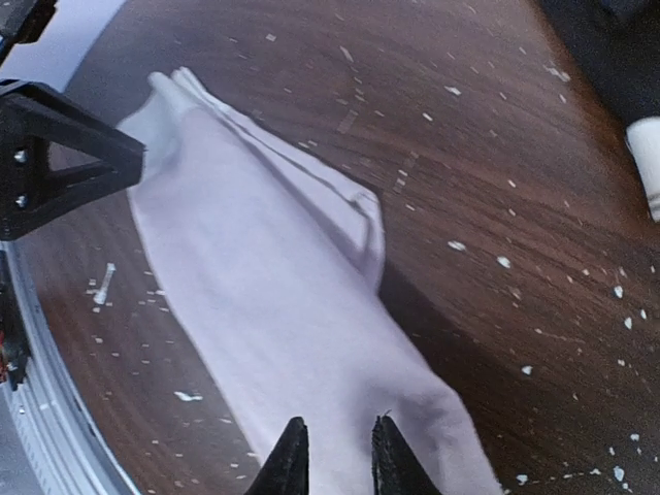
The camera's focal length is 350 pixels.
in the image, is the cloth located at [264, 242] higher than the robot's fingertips yes
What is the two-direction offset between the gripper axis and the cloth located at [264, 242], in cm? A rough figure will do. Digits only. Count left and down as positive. [+3, -3]
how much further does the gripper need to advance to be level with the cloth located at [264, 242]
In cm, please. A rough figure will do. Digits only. 7
